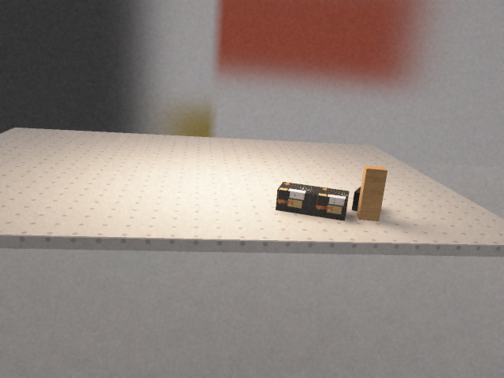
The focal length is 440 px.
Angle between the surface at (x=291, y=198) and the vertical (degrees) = 0
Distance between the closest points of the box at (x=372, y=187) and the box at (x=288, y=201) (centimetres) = 2.7
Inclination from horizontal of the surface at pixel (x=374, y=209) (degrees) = 90
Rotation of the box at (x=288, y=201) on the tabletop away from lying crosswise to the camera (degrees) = 15
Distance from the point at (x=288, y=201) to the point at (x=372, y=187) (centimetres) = 20.9
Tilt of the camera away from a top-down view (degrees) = 73
